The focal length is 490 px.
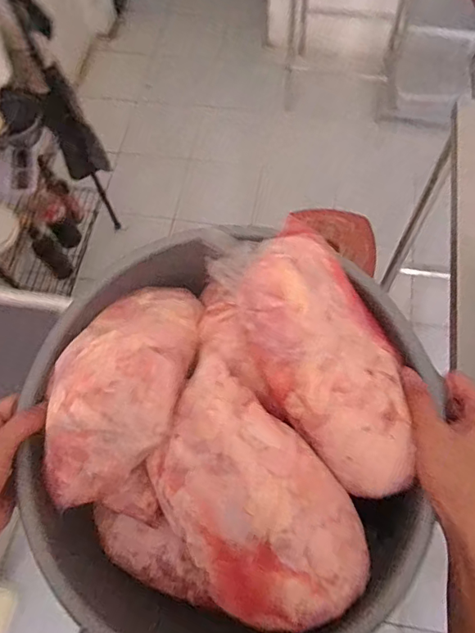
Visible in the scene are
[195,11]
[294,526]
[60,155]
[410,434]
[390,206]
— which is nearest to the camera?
[294,526]

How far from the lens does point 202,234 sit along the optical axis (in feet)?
1.65

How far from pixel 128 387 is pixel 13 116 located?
1156 millimetres

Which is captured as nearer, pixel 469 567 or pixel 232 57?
pixel 469 567

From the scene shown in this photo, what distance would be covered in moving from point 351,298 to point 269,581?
0.788 feet

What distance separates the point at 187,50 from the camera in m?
2.25

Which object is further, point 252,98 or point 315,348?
point 252,98

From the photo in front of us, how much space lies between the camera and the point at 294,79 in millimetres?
2022

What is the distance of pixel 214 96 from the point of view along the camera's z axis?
6.975 feet

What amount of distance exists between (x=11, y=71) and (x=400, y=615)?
1.42m

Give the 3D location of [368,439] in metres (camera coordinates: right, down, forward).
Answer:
(0.101, 0.095, 0.380)

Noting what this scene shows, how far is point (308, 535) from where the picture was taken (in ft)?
1.16

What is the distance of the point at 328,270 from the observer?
17.37 inches

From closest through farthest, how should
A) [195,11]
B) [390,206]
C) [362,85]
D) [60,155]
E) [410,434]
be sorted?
[410,434], [60,155], [390,206], [362,85], [195,11]

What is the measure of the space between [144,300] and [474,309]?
73.7cm

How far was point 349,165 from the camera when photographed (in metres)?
1.95

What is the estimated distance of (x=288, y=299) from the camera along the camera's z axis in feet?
1.16

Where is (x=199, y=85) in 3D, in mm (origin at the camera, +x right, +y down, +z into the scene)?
(-166, -1005, 2165)

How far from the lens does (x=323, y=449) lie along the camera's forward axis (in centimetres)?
38.9

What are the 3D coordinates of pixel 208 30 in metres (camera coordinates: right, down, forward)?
(-0.132, -1.293, 2.253)

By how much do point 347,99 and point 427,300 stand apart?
36.00 inches

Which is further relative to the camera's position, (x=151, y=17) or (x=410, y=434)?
(x=151, y=17)

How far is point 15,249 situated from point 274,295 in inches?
43.02
